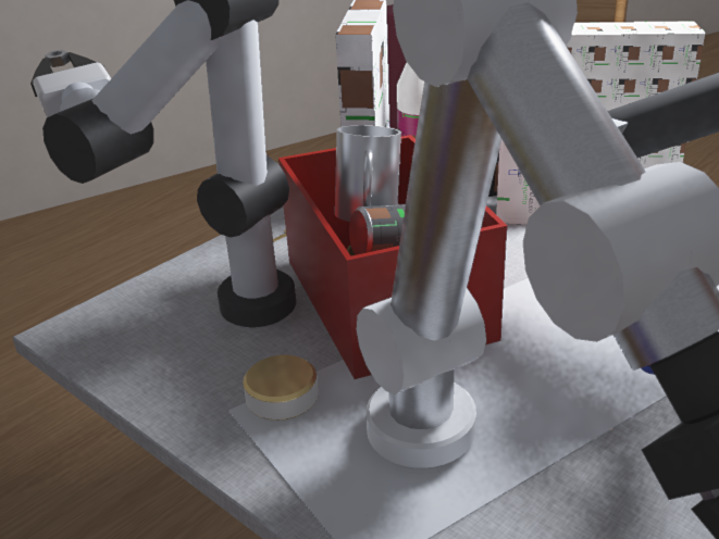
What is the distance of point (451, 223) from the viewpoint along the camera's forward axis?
0.715 metres

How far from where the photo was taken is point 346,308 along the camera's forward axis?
0.981m

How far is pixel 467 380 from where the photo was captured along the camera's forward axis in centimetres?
100.8

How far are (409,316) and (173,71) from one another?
1.245 ft

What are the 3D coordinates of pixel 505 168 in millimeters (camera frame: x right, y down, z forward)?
(226, -156, 1289)

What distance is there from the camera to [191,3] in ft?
2.994

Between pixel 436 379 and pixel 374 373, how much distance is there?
0.066m

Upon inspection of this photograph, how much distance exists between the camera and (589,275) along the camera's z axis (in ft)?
1.647

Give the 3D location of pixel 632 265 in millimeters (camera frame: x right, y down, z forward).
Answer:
(158, -2, 479)

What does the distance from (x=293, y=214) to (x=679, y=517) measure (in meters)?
0.624

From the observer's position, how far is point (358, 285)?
95.3 cm

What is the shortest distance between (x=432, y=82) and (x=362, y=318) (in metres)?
0.314

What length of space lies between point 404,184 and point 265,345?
0.336 meters

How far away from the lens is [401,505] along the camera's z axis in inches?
33.34

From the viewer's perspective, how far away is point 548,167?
53.9 cm

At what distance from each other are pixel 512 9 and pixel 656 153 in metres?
0.858

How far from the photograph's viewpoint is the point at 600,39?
1.251m

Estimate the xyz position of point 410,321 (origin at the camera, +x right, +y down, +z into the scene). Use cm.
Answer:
(4.9, 5.0, 80.9)
